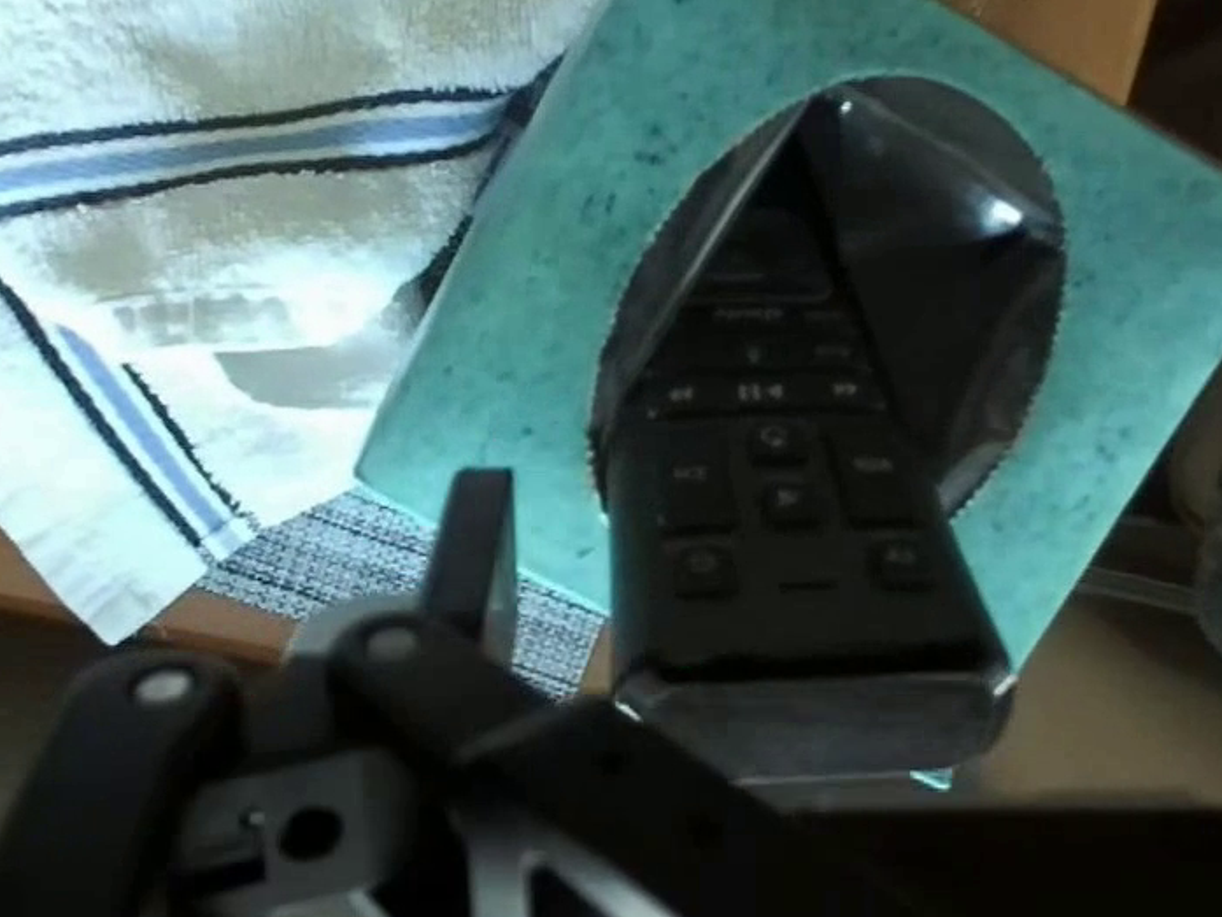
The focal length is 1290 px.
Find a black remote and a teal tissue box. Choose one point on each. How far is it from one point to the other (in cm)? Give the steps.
Black remote: pixel (814, 665), depth ≈ 15.8 cm
Teal tissue box: pixel (751, 16), depth ≈ 19.1 cm
Difference across the image ≈ 8.8 cm
Depth difference = 19.1 − 15.8 = 3.3 cm
Total distance = √(difference across the image² + depth difference²) = √(8.8² + 3.3²) = 9.4 cm
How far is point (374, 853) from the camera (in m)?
0.116
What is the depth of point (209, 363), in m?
0.295
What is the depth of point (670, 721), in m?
0.158
